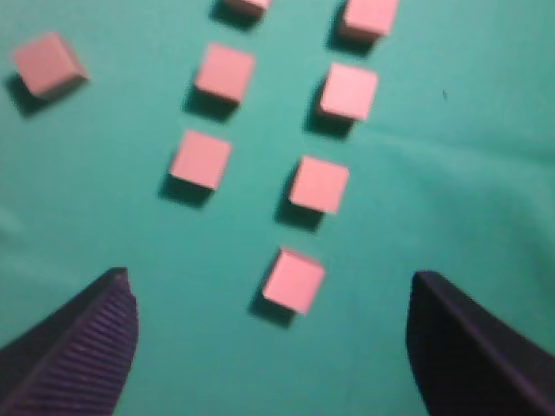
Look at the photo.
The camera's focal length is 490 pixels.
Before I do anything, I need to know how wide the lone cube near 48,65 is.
Close to 3.6 centimetres.
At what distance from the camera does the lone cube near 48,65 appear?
I'd say 30.2 centimetres.
